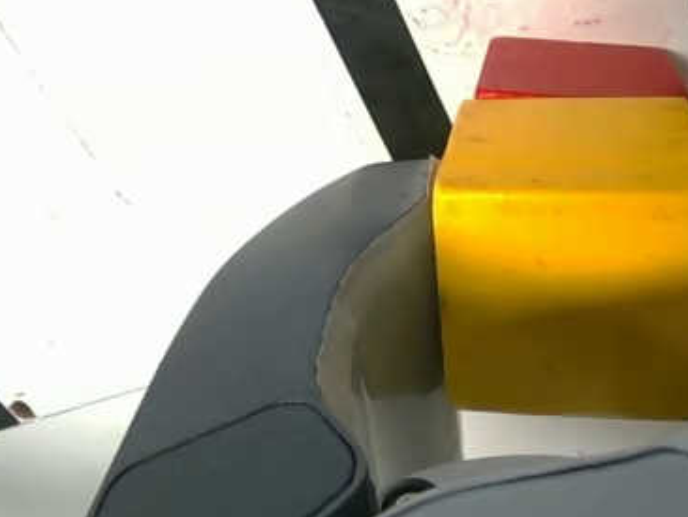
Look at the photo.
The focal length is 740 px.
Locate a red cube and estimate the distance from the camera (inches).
<581, 68>, 5.7 inches
